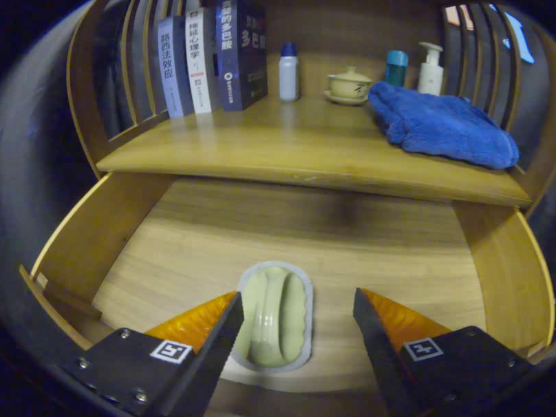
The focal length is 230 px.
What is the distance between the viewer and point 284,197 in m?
0.348

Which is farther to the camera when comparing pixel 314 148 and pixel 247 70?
pixel 247 70

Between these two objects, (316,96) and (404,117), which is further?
(316,96)

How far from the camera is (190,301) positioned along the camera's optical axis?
21.1 centimetres

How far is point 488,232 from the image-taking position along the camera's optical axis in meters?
0.187

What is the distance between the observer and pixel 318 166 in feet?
0.610

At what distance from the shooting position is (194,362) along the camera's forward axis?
6.4cm

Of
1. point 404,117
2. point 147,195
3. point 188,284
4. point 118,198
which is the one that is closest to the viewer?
point 404,117

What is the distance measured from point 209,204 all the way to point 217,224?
5.4 cm

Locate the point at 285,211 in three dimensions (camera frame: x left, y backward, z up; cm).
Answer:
(-1.0, -32.1, -0.5)

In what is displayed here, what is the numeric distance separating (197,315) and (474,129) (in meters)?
0.314

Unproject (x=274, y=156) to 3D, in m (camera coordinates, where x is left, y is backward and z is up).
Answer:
(0.004, -0.203, 0.055)

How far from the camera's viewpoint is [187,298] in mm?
214

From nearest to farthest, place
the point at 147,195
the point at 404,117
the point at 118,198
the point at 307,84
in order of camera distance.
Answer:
the point at 404,117
the point at 118,198
the point at 147,195
the point at 307,84

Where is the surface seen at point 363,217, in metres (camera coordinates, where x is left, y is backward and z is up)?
(-0.120, -0.301, -0.014)

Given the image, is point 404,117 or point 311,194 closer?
point 404,117

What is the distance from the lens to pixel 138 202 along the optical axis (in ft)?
0.998

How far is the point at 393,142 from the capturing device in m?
0.206

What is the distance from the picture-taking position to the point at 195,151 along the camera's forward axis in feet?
0.748

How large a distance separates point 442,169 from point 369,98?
0.182m

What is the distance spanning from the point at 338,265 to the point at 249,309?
0.115 meters

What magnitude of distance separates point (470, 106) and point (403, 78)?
13.3cm

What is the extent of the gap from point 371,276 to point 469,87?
39.0 cm
